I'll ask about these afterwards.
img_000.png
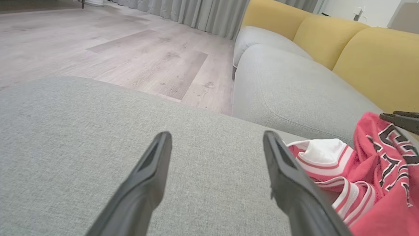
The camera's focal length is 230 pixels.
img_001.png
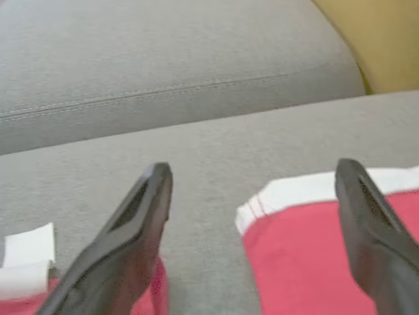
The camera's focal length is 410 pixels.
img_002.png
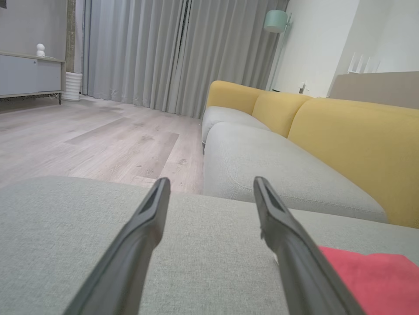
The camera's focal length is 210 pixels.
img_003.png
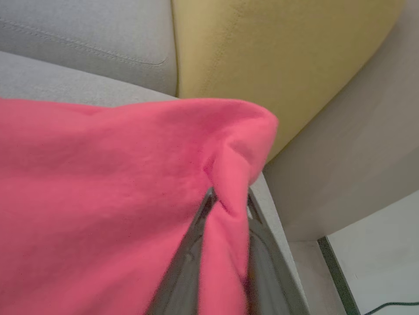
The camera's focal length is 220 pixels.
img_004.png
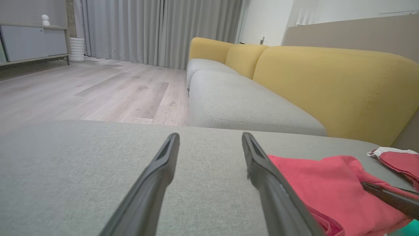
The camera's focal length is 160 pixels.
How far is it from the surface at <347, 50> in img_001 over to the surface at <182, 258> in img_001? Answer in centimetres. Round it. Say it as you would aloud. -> Thirty-nine centimetres
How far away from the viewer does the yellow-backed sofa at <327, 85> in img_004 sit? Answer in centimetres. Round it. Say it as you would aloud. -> Seventy-six centimetres
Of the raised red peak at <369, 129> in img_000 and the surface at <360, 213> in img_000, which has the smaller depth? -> The surface at <360, 213> in img_000
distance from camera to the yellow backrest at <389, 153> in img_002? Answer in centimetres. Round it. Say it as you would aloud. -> Seventy-six centimetres
